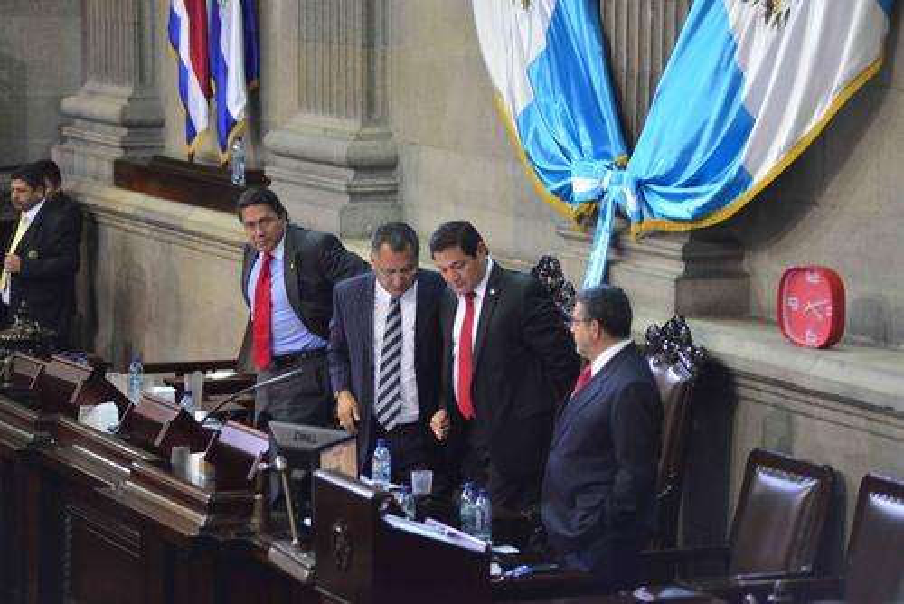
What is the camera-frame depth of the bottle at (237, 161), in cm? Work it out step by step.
Opposite edges: (238, 135), (238, 186)
True span across the view ≈ 25.9 cm
Apparent span = 186 - 135 = 51 px
Focal length ≈ 3380 px
Distance from the camera = focal length × true span / apparent span = 3380 × 25.9 / 51 = 1716.5 cm
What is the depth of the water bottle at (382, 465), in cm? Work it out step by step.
Opposite edges: (382, 438), (381, 485)
True span across the view ≈ 17.5 cm
Apparent span = √((382 - 381)² + (485 - 438)²) = 47 px
Distance from the camera = focal length × true span / apparent span = 3380 × 17.5 / 47 = 1258.5 cm
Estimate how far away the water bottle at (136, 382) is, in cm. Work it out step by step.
Opposite edges: (136, 355), (134, 403)
True span across the view ≈ 20.2 cm
Apparent span = √((136 - 134)² + (403 - 355)²) = 48 px
Distance from the camera = focal length × true span / apparent span = 3380 × 20.2 / 48 = 1422.4 cm
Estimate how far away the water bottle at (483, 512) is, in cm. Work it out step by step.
Opposite edges: (483, 489), (483, 540)
True span across the view ≈ 18.5 cm
Apparent span = 540 - 489 = 51 px
Distance from the camera = focal length × true span / apparent span = 3380 × 18.5 / 51 = 1226.1 cm
